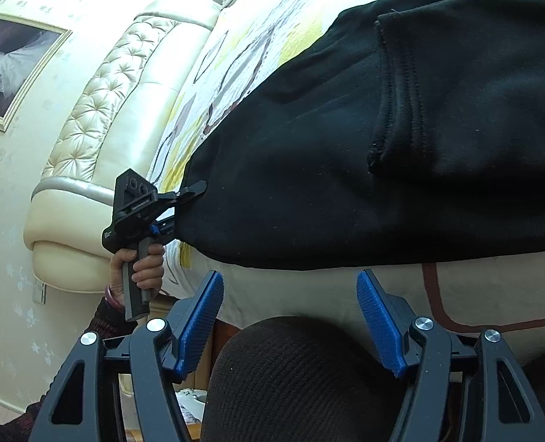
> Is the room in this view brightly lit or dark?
Brightly lit
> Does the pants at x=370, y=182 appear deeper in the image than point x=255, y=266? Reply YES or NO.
NO
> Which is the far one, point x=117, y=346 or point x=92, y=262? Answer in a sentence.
The farther one is point x=92, y=262.
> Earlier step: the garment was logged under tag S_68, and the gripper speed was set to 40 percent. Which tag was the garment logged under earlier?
The garment was logged under tag S_68.
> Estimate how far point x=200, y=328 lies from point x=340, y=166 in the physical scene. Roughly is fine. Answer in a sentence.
That's roughly 11 centimeters.
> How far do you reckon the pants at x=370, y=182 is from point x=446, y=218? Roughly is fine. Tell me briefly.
Approximately 4 centimeters.
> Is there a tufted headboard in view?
Yes, there is a cream tufted headboard.
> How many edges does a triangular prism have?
Nine edges
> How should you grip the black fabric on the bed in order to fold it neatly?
Pinch it by the edge or corner
